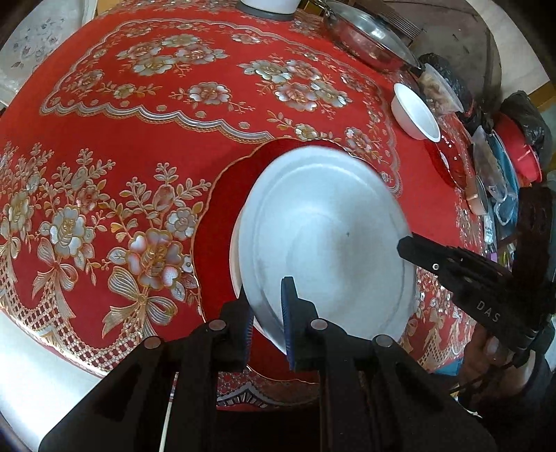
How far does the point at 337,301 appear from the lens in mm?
160

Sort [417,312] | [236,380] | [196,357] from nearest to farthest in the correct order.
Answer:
[196,357], [236,380], [417,312]

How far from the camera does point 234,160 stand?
203mm

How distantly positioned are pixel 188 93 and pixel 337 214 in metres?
0.214

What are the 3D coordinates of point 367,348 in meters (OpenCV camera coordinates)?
(0.038, 0.046, 0.066)

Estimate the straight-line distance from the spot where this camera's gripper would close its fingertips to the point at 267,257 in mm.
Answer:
17

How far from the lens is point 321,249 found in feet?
0.559

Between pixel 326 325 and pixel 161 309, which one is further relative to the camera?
pixel 161 309

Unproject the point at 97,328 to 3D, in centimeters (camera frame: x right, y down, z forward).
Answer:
(-15.5, 9.1, 13.3)

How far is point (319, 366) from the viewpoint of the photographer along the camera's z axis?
2.53 inches

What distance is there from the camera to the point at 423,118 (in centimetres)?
31.4

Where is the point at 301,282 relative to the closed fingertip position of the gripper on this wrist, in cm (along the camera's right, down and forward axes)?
(2.5, 0.6, 2.6)

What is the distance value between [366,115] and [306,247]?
0.260 m

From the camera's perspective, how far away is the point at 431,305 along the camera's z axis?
249mm

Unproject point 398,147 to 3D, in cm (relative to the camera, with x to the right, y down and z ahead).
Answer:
(21.8, -13.4, 29.2)

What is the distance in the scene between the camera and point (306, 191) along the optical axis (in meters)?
0.154

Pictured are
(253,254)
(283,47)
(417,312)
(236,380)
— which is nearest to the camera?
(253,254)

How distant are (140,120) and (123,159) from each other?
0.051 metres

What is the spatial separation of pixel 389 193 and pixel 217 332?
0.542ft

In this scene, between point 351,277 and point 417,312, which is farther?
point 417,312

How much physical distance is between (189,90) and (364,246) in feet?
0.833

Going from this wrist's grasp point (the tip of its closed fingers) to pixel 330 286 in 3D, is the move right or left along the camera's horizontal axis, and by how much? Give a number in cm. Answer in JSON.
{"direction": "right", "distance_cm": 5.1}

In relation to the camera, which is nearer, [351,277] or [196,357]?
[196,357]

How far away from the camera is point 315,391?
176 mm

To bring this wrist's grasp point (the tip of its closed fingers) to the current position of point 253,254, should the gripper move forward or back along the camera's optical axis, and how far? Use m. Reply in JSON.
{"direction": "back", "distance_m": 0.027}

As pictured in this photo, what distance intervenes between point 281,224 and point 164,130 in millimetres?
158

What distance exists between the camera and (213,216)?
0.139 meters
